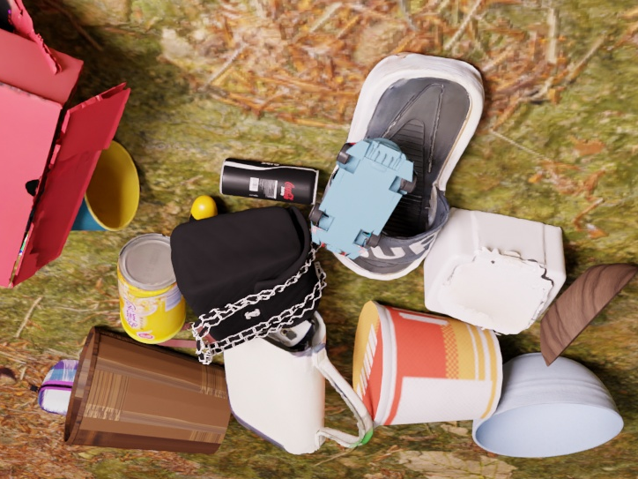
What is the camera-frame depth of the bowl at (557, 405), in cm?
85.5
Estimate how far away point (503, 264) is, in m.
0.65
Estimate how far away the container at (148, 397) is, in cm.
93.5
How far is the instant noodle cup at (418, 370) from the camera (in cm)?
81.1
